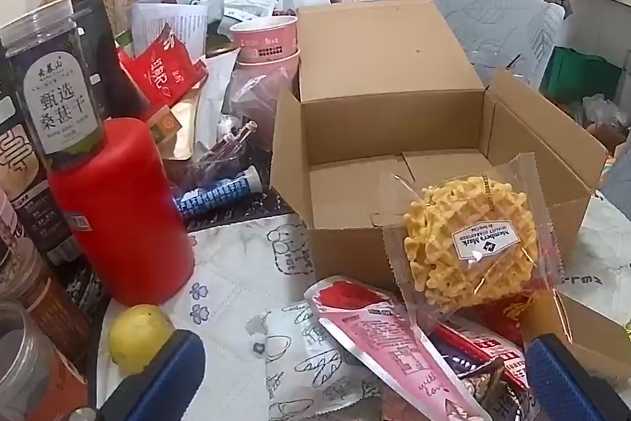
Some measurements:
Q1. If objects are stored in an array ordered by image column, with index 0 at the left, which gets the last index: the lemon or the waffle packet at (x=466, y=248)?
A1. the waffle packet

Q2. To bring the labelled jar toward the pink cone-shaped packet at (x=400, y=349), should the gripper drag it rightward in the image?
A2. yes

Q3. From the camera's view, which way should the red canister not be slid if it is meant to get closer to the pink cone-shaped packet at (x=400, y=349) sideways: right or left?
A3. left

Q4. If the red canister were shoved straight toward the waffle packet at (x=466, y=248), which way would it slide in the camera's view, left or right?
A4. right

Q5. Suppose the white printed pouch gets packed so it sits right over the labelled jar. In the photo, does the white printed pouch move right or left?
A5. left

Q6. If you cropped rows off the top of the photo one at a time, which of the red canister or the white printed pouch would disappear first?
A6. the red canister

